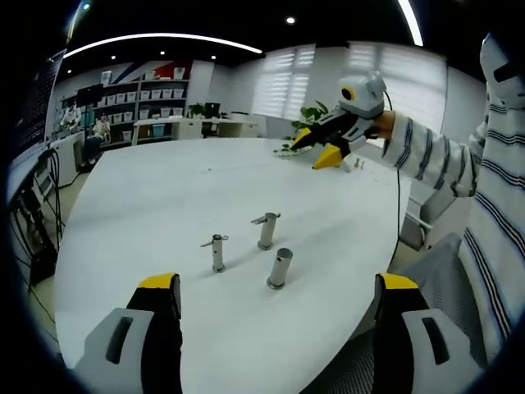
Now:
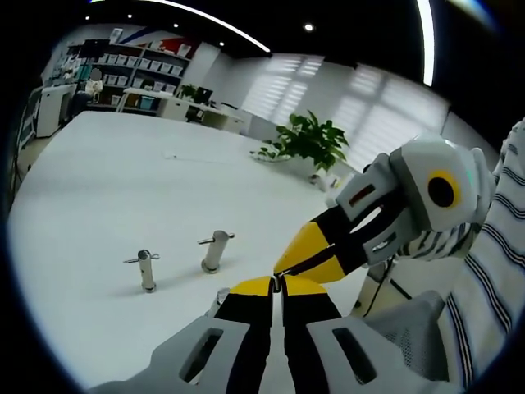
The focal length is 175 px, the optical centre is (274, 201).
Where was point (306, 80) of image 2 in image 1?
[305, 70]
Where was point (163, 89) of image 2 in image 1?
[171, 113]
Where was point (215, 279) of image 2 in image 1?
[271, 251]
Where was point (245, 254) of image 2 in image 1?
[291, 232]
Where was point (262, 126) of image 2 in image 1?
[277, 125]
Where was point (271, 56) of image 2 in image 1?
[264, 56]
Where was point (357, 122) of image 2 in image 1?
hidden
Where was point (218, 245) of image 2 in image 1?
[270, 225]
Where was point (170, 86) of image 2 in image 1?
[177, 109]
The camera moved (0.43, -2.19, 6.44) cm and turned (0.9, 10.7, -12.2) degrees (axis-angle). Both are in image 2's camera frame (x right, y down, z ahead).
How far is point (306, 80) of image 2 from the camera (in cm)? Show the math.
Same point in image 1: (305, 70)
Lens distortion: too large to triangulate
Estimated depth ≈ 269.5 cm
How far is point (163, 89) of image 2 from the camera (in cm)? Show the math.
Same point in image 1: (171, 113)
Lens distortion: too large to triangulate
Estimated depth ≈ 321.7 cm
